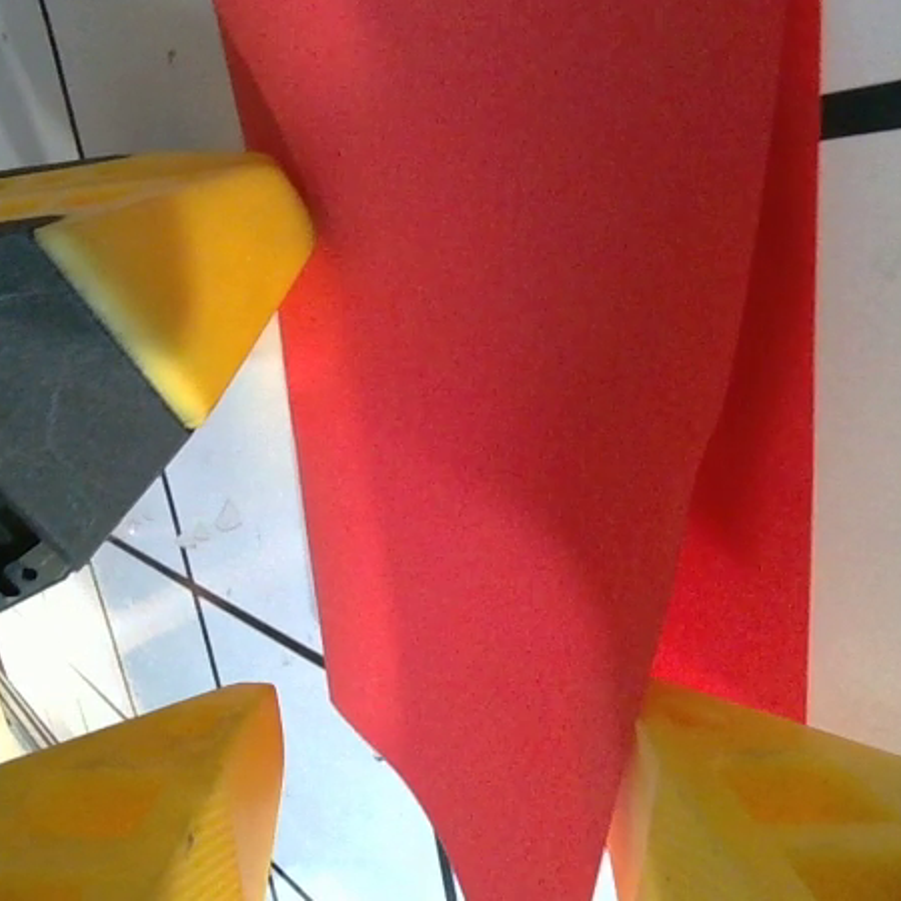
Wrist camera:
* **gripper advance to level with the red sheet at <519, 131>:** 3 centimeters
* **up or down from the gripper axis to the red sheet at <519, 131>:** up
